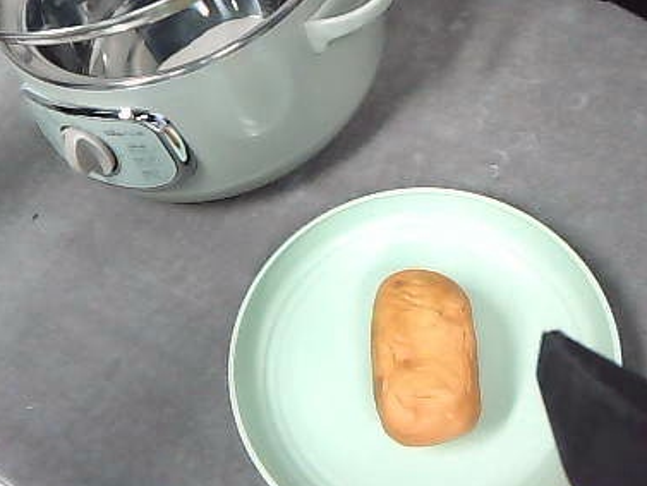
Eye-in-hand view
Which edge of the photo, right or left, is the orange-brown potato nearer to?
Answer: right
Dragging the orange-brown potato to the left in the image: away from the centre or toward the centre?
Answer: toward the centre
